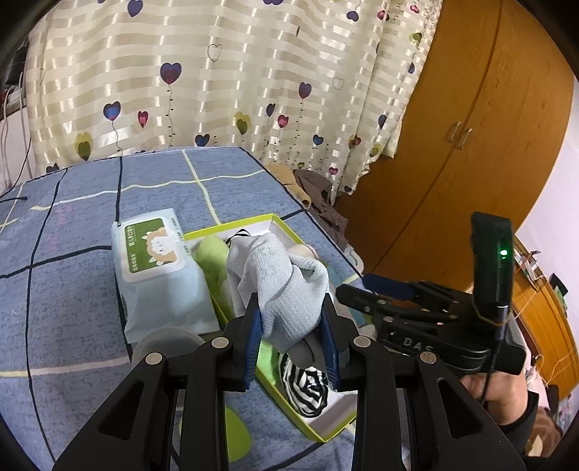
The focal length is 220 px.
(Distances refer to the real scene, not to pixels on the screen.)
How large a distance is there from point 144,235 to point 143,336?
4.08 inches

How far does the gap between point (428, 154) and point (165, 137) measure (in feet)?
3.17

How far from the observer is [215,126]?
0.57 meters

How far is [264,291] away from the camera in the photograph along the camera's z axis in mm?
105

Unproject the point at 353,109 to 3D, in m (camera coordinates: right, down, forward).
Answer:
(0.253, -0.513, 0.722)

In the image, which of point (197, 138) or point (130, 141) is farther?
point (197, 138)

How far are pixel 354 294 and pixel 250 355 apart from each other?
0.425ft

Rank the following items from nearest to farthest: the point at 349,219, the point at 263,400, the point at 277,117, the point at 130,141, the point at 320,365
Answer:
the point at 320,365 → the point at 263,400 → the point at 130,141 → the point at 277,117 → the point at 349,219

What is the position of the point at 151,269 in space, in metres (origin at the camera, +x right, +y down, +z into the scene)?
(-0.121, 0.024, 0.170)

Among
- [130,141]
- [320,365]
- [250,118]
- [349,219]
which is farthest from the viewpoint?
[349,219]

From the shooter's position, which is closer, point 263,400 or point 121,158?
point 263,400

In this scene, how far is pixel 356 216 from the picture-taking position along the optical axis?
109.6 centimetres

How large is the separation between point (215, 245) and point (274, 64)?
0.56 meters

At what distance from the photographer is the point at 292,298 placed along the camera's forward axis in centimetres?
10.4

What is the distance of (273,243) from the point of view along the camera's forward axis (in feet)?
0.40

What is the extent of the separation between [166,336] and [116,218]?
0.819 feet

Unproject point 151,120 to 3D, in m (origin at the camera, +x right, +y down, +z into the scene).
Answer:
(-0.373, -0.336, 0.457)

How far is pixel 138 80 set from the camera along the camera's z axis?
339mm

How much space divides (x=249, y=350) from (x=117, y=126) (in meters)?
0.58

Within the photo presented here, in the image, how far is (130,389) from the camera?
0.149 ft

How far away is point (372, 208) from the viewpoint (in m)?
1.02

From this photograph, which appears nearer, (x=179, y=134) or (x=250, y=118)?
(x=179, y=134)

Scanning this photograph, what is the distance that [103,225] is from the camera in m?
0.26
